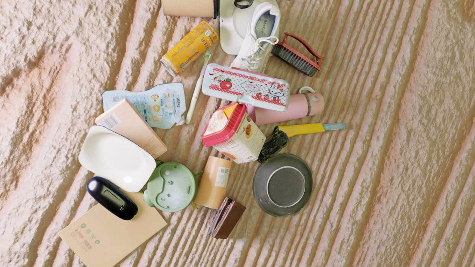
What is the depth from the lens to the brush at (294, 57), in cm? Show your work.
Opposite edges: (278, 41), (320, 69)
Actual size across the view ≈ 13.0 cm
Size in the image = sqrt((320 - 278)^2 + (69 - 41)^2) = 50 px
Focal length ≈ 340 px
Depth = focal length * actual size / size in the image = 340 * 13.0 / 50 = 88.4 cm
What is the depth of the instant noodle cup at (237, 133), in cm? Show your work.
Opposite edges: (210, 116), (263, 145)
Actual size across the view ≈ 14.7 cm
Size in the image = sqrt((263 - 210)^2 + (145 - 116)^2) = 60 px
Depth = focal length * actual size / size in the image = 340 * 14.7 / 60 = 83.3 cm
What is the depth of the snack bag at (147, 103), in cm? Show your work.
Opposite edges: (103, 110), (185, 100)
Actual size across the view ≈ 19.6 cm
Size in the image = sqrt((185 - 103)^2 + (110 - 100)^2) = 83 px
Depth = focal length * actual size / size in the image = 340 * 19.6 / 83 = 80.3 cm
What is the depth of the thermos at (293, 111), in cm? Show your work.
Opposite edges: (249, 115), (323, 97)
Actual size across the view ≈ 20.1 cm
Size in the image = sqrt((323 - 249)^2 + (115 - 97)^2) = 76 px
Depth = focal length * actual size / size in the image = 340 * 20.1 / 76 = 89.9 cm
